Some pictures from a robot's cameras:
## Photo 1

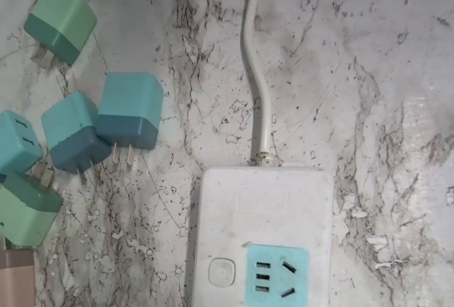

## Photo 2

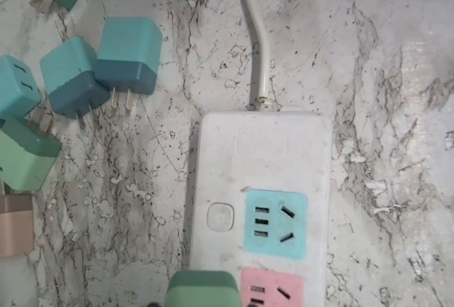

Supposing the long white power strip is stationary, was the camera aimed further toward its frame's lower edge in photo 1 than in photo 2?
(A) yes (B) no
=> (B) no
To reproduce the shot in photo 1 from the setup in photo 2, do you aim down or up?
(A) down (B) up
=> (B) up
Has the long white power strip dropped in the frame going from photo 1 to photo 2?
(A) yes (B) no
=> (B) no
